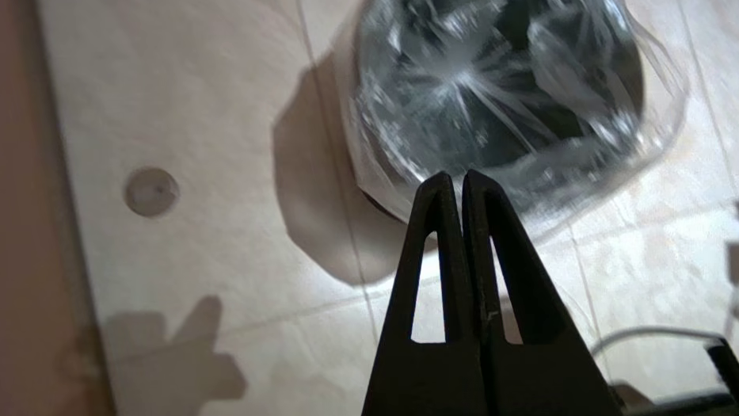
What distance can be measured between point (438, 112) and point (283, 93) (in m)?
0.243

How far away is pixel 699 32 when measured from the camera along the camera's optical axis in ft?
2.599

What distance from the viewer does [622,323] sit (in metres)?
0.703

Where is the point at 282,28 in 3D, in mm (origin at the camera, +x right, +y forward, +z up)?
(-111, 683, 233)

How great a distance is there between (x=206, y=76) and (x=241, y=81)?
1.63 inches

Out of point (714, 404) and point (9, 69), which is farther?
point (9, 69)

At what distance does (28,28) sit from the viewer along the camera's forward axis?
590 millimetres

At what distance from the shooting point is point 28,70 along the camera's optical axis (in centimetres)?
56.4

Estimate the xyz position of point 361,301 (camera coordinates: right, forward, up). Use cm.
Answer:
(-0.8, 65.0, -11.8)

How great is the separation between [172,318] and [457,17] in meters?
0.454

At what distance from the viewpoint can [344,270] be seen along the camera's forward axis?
651 mm

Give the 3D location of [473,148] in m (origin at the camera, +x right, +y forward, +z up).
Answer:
(0.106, 0.515, 0.060)

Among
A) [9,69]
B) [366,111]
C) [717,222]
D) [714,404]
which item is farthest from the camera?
[717,222]

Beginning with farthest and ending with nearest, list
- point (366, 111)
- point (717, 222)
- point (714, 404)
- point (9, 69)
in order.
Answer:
point (717, 222), point (9, 69), point (714, 404), point (366, 111)

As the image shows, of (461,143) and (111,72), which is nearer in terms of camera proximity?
(461,143)

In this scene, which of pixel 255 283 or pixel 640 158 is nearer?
pixel 640 158

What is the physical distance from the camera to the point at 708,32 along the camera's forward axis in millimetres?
795

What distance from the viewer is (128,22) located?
2.132 feet

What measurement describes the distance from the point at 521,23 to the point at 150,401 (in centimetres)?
55.7

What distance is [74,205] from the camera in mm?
609

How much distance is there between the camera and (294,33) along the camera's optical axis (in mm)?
685

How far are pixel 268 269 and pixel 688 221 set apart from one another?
61.8 cm

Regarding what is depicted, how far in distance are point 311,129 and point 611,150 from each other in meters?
0.387
